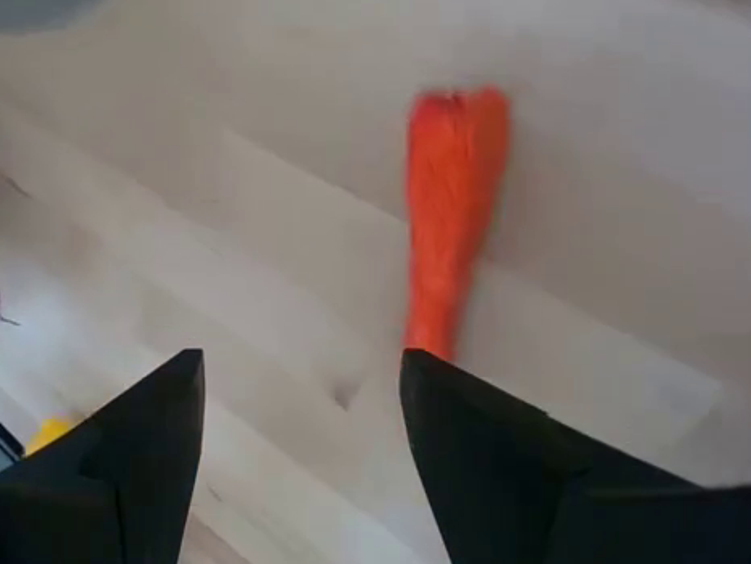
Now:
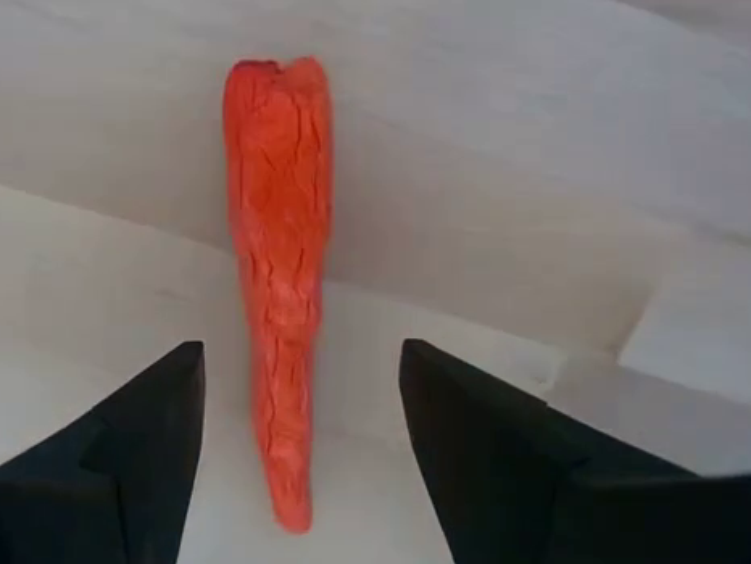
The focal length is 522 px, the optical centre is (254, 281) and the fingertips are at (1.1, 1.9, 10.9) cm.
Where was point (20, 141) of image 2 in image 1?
[291, 126]
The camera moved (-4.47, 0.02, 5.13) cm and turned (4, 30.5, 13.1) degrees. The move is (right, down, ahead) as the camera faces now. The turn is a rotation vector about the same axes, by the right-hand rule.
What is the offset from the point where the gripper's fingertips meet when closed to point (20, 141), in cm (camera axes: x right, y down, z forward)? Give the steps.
Match in image 1: (291, 126)
Lens distortion: small
With the camera's turn undone = (291, 126) rotated by (-4, -30.5, -13.1) degrees = (-40, 178)
Disparity in x = -40 − 20 = -60 px
Pixels from centre = -40 − 254 = -294 px
Depth = (focal length × move right − pixels from centre × move ahead) ÷ disparity = (522 × (-4.47) − (-294) × 5.13) ÷ (-60) = (-2333.34 − (-1508.22)) ÷ (-60) = -825.12 ÷ (-60) = 13.8 cm
Right of the camera = (x − centre x) × depth ÷ focal length = (20 − 254) × 13.8 ÷ 522 = -6.2 cm
Down from the camera = (y − centre y) × depth ÷ focal length = (141 − 281) × 13.8 ÷ 522 = -3.7 cm
From the fingertips = (right, down, depth) − fingertips = (-6.2, -3.7, 13.8) − (1.1, 1.9, 10.9) = (-7.3, -5.6, 2.9) cm
Would closing now pinch that exact spot? no
